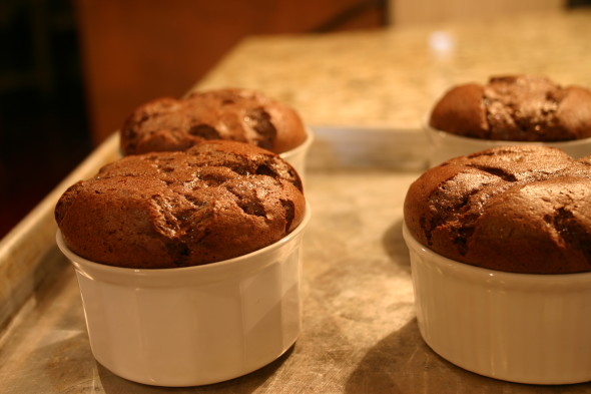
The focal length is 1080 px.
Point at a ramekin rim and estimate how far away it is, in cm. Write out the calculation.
Pixel: (182, 269)
Edge pixels: (66, 257), (303, 231)
Size in pixels = sqrt((303 - 66)^2 + (257 - 231)^2) = 238 px
Actual size: about 9.0 cm
Depth = focal length * actual size / size in pixels = 1080 * 9.0 / 238 = 40.8 cm
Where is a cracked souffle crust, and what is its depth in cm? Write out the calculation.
Pixel: (181, 207)
Edge pixels: (57, 223), (302, 190)
Size in pixels = sqrt((302 - 57)^2 + (223 - 190)^2) = 247 px
Actual size: about 9.3 cm
Depth = focal length * actual size / size in pixels = 1080 * 9.3 / 247 = 40.7 cm
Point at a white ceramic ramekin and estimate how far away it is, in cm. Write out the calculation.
Pixel: (193, 315)
Edge pixels: (87, 327), (300, 301)
Size in pixels = sqrt((300 - 87)^2 + (327 - 301)^2) = 215 px
Actual size: about 8.0 cm
Depth = focal length * actual size / size in pixels = 1080 * 8.0 / 215 = 40.2 cm
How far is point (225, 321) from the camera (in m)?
0.401
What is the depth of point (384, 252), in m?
0.531
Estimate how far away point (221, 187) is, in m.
0.416
